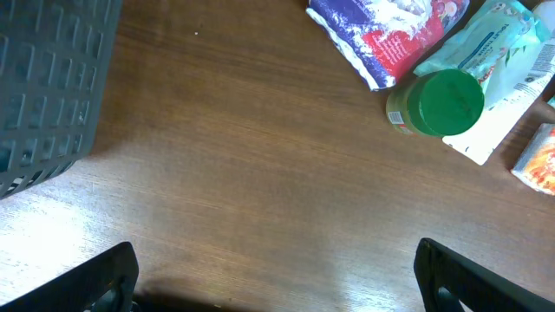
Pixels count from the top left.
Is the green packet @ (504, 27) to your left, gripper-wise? No.
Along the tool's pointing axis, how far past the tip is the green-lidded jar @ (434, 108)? Roughly 19.6 centimetres.
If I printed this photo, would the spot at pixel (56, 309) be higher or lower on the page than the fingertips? The spot at pixel (56, 309) is lower in the photo.
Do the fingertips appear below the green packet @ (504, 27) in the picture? Yes.
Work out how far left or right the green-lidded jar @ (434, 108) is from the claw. It comes to 15.4 centimetres right.
